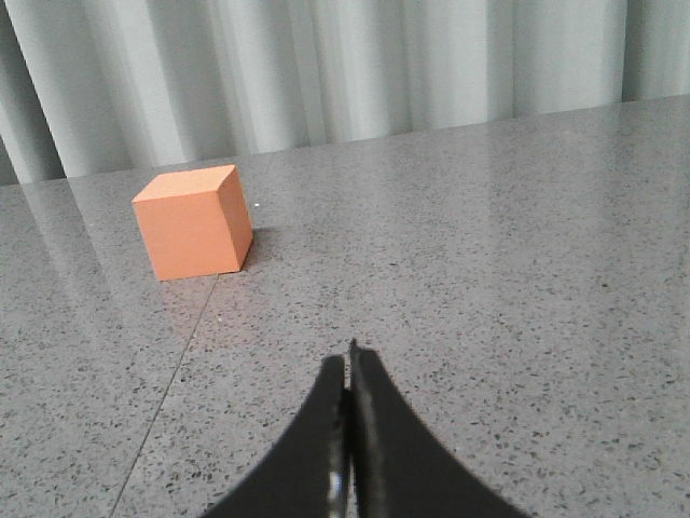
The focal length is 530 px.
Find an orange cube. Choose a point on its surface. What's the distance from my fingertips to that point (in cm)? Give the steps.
Where the fingertips would meet: at (355, 392), depth ≈ 11.7 cm
Orange cube: at (192, 216), depth ≈ 36.3 cm
Ahead = object depth − fingertip depth = 36.3 − 11.7 = 24.6 cm
Right of the fingertips ≈ -10.5 cm
Down from the fingertips ≈ -5.2 cm
Total distance = √(ahead² + right² + down²) = √(24.6² + (-10.5)² + (-5.2)²) = 27.2 cm
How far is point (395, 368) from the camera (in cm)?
25.8
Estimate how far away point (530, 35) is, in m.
0.660
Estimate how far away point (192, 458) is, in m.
0.223
